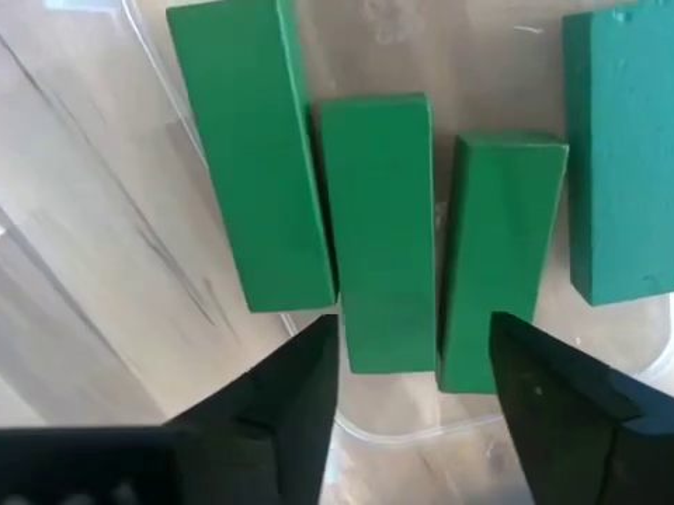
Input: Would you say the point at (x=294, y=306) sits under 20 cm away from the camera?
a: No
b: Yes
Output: b
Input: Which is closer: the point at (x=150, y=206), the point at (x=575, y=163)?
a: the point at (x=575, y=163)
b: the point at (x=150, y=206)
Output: a
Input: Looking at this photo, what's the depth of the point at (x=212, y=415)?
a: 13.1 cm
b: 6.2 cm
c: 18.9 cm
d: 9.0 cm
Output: b
